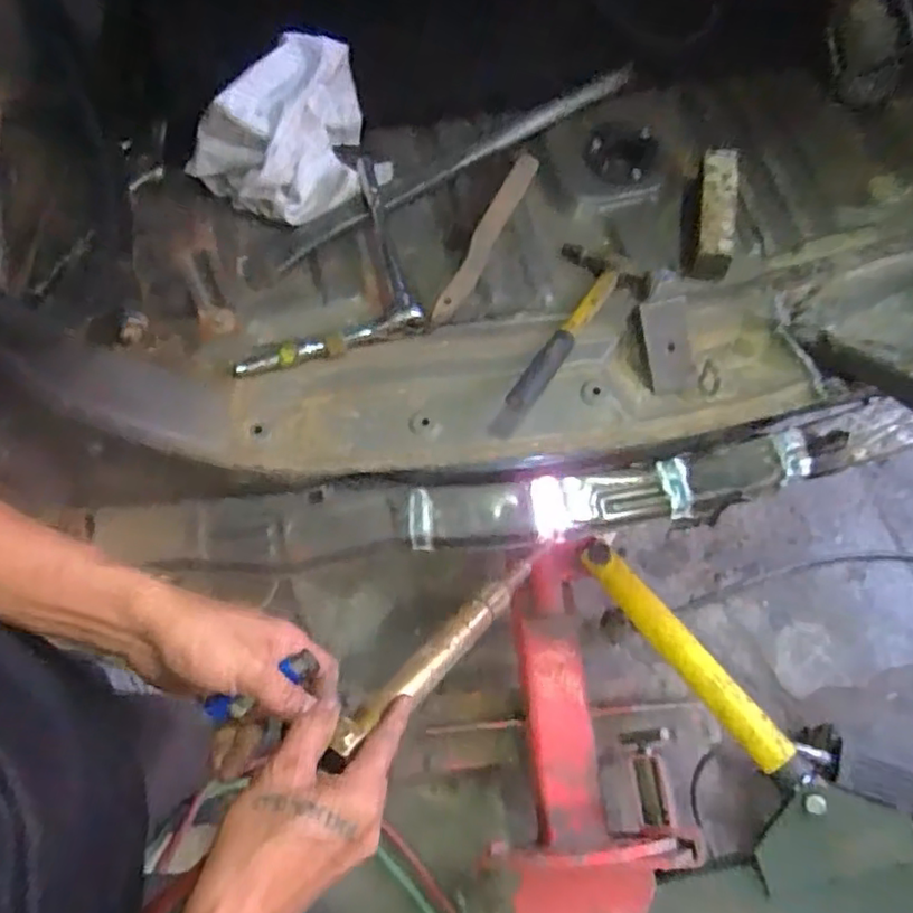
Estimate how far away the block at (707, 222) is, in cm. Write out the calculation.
Edge pixels: (714, 149), (707, 280)
True span: about 14.8 cm
Span in the image = sqrt((714 - 707)^2 + (280 - 149)^2) = 131 px
Focal length: about 710 px
Distance = focal length * true span / span in the image = 710 * 14.8 / 131 = 80.2 cm
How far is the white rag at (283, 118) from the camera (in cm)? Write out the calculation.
Edge pixels: (292, 32), (292, 227)
True span: about 21.3 cm
Span in the image = 227 - 32 = 195 px
Distance = focal length * true span / span in the image = 710 * 21.3 / 195 = 77.6 cm
